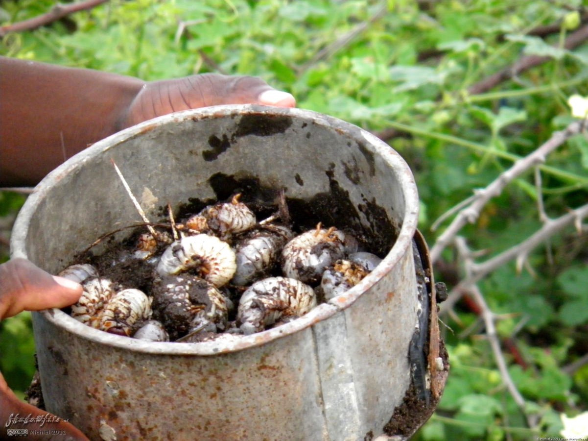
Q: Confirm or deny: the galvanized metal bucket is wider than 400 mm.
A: No.
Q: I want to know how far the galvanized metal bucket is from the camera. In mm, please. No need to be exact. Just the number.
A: 476
